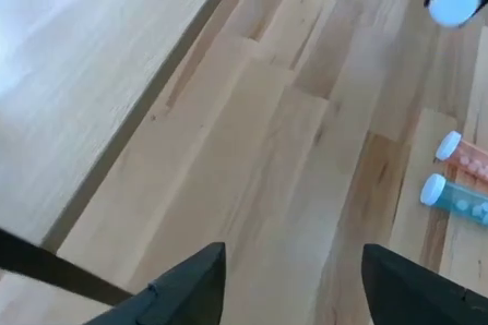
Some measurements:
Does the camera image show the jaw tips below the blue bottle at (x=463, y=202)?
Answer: yes
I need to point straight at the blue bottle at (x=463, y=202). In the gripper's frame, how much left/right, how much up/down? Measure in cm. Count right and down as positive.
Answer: 15.1, 4.7
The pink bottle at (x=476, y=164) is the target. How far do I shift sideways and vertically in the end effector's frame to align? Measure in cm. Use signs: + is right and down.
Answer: 17.5, 2.2
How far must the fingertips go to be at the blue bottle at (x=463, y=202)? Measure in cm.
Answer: 23.9
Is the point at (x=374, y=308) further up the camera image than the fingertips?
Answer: no
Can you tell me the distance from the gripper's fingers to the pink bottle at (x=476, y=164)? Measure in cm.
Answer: 27.6
